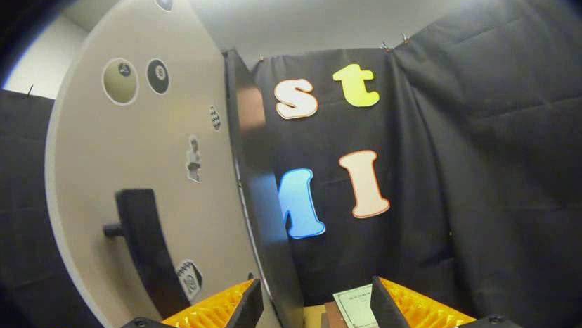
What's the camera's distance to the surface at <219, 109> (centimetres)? 37.8
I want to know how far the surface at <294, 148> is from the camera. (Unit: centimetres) 90.1
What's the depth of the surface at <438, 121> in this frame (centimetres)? 73.0
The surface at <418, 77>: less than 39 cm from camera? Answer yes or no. No
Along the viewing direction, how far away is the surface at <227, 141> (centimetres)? 38.9
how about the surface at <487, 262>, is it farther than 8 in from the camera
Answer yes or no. Yes
